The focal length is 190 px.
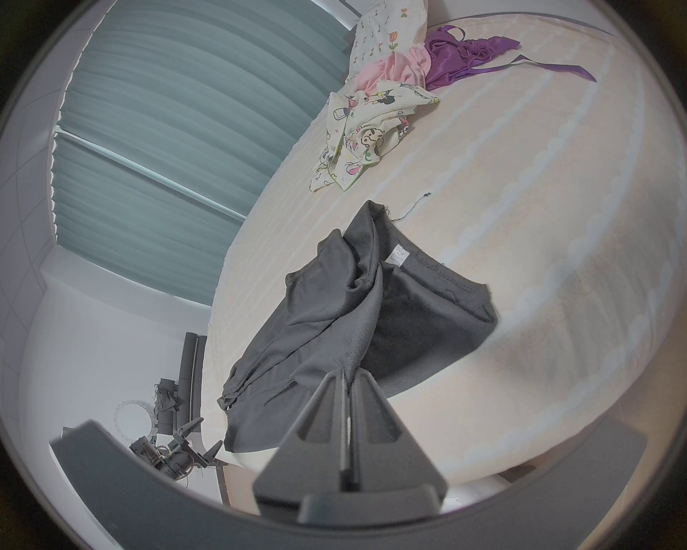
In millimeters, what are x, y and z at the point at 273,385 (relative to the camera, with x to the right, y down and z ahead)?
(-112, 180, 264)

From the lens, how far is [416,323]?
0.146m

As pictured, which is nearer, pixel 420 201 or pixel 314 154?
pixel 420 201

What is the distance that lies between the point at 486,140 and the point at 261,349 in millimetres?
492

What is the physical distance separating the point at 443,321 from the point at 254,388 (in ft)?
1.248

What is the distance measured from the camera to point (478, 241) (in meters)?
0.141

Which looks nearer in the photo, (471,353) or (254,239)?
(471,353)

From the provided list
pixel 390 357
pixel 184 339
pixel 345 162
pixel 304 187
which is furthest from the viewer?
pixel 184 339

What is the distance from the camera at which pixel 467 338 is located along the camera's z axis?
11.8 centimetres

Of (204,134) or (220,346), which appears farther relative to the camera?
(204,134)

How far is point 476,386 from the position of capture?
4.20 inches

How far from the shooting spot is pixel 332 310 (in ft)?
0.692

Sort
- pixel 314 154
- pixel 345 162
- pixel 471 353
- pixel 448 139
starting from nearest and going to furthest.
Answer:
pixel 471 353
pixel 448 139
pixel 345 162
pixel 314 154

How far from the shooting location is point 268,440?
0.715 ft

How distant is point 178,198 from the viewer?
1.235 m

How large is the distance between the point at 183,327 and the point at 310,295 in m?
2.653

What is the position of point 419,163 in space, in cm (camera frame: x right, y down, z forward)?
(10.5, -15.2, 21.8)

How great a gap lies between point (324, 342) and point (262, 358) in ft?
0.624

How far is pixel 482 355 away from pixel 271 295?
400 mm

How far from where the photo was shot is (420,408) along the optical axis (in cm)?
12.9

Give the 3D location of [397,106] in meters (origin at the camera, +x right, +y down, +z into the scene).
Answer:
(0.086, -0.266, 0.224)

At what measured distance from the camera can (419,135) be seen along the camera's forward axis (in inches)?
9.26

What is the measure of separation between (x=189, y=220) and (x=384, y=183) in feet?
6.383
